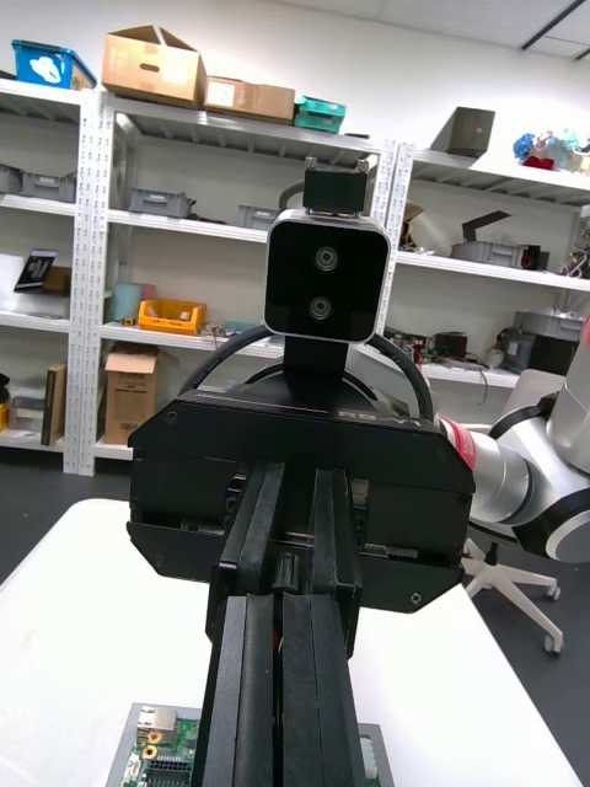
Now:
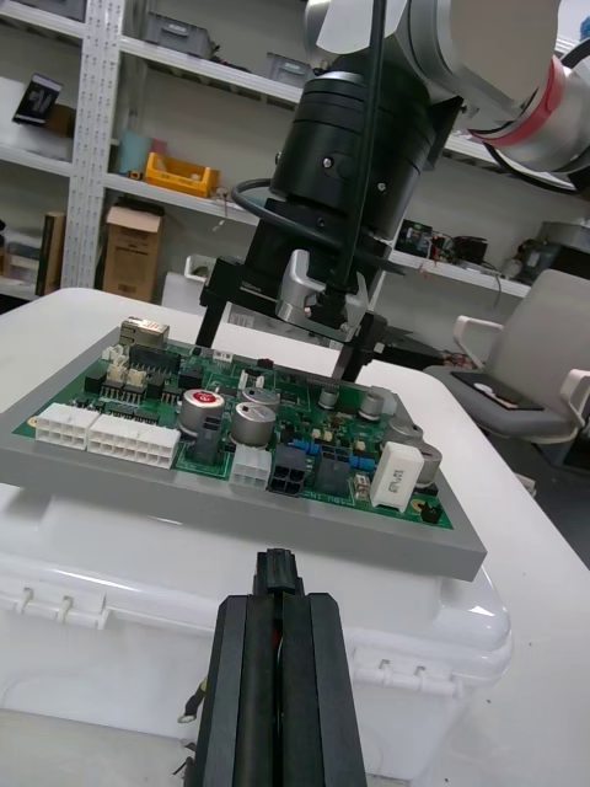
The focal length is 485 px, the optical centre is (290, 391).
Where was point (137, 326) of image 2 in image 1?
[150, 727]
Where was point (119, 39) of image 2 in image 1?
[107, 213]
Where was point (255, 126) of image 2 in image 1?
[235, 262]
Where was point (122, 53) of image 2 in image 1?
[109, 223]
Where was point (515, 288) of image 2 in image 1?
[501, 378]
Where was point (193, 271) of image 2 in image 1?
hidden
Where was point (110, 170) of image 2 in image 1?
[104, 321]
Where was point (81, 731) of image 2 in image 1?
out of view
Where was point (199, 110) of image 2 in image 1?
[183, 255]
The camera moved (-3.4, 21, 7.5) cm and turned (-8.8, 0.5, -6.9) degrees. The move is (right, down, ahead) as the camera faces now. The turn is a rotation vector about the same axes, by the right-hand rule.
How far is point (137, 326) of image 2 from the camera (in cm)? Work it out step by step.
Same point in image 1: (150, 727)
Lens distortion: too large to triangulate
Estimated depth ≈ 29.6 cm
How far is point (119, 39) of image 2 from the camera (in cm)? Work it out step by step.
Same point in image 1: (107, 213)
Lens distortion: too large to triangulate
Estimated depth ≈ 199.2 cm
